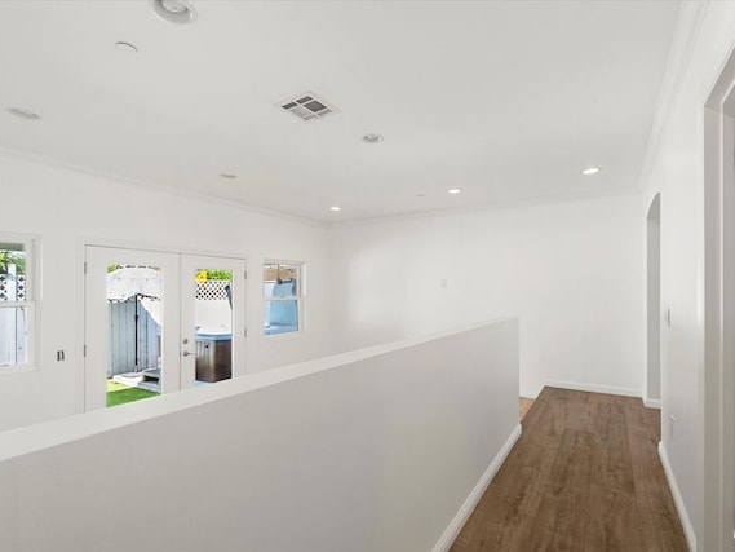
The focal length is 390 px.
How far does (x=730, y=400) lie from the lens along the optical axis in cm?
146

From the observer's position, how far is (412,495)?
175 cm

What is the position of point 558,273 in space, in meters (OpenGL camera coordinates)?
(2.48, 0.03, -4.90)

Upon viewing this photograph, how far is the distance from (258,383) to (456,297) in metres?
4.83

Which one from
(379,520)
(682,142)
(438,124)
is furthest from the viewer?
(438,124)

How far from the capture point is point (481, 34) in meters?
1.79

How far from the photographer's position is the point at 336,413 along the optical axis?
4.32ft

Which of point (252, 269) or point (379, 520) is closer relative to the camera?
point (379, 520)

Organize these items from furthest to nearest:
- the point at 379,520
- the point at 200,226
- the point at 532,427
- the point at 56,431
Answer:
the point at 200,226
the point at 532,427
the point at 379,520
the point at 56,431

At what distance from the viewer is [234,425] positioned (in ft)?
3.20

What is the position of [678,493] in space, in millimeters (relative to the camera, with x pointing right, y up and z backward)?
(1880, -1309, -2253)

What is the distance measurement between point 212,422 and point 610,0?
2.12 meters

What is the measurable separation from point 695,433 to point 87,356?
464 cm

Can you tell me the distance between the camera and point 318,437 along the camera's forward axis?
124 cm

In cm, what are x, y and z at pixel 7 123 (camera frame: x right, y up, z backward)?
(-253, 108, -284)

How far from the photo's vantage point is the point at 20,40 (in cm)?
191

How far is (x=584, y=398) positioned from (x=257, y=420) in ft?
14.8

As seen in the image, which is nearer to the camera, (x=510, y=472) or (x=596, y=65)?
(x=596, y=65)

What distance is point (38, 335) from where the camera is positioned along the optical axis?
11.4 ft

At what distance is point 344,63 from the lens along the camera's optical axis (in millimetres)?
2048

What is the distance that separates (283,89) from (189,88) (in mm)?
547

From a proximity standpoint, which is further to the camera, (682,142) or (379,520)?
(682,142)

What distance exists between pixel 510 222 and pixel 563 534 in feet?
12.8
